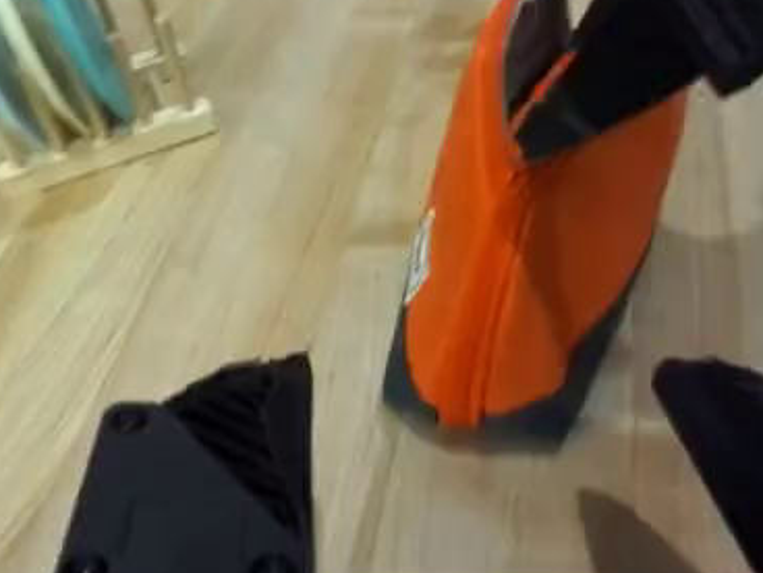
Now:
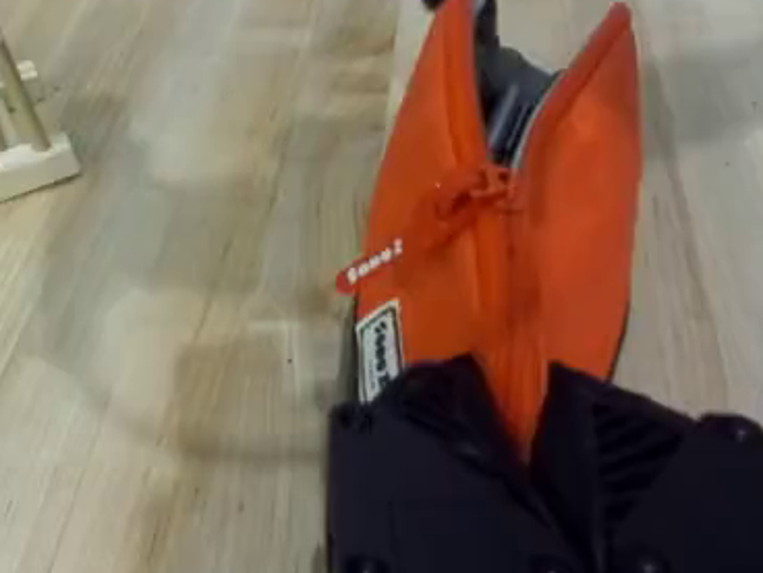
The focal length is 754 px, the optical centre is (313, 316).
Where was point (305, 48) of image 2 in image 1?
[406, 33]
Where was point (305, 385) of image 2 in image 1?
[390, 293]
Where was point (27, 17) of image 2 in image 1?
[176, 8]
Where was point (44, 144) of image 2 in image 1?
[189, 107]
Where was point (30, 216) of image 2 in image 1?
[176, 163]
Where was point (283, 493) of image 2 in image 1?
[365, 369]
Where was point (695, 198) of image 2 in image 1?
[739, 159]
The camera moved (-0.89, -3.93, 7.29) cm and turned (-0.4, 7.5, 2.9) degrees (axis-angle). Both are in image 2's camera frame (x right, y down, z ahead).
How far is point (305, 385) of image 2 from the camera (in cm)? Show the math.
In image 1: (390, 293)
Lens distortion: small
Corrected for the turn = (390, 293) rotated by (0.4, -7.5, -2.9) degrees = (290, 286)
Shift in y = 286 - 385 = -99 px
Pixels from centre = 286 - 316 = -30 px
Depth = (focal length * move down - pixels from centre * move ahead) / shift = (754 * (-3.93) - (-30) * 7.29) / (-99) = (-2963.22 - (-218.7)) / (-99) = -2744.52 / (-99) = 27.7 cm
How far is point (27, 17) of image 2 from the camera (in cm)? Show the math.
In image 1: (176, 8)
Lens distortion: small
Corrected for the turn = (176, 8) rotated by (0.4, -7.5, -2.9) degrees = (54, 1)
Shift in x = 54 - 27 = 27 px
Pixels from centre = 54 - 313 = -259 px
Depth = (focal length * move right - pixels from centre * move ahead) / shift = (754 * (-0.89) - (-259) * 7.29) / 27 = (-671.06 - (-1888.11)) / 27 = 1217.05 / 27 = 45.1 cm
